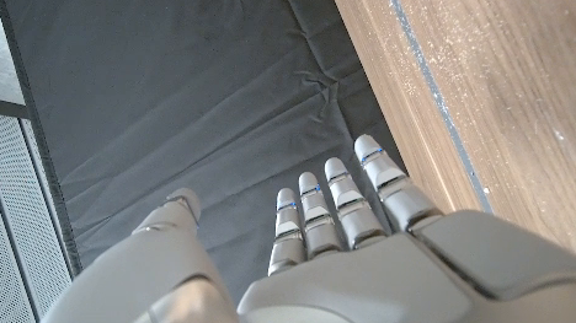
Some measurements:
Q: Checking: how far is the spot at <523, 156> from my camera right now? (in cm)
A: 19.6 centimetres
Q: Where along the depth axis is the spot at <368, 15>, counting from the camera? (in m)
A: 0.404 metres
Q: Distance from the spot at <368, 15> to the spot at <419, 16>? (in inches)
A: 6.1 inches
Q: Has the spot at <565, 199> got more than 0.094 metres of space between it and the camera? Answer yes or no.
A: yes
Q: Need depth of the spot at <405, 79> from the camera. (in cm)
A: 35.8 centimetres
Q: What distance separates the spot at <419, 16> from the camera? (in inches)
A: 10.4 inches
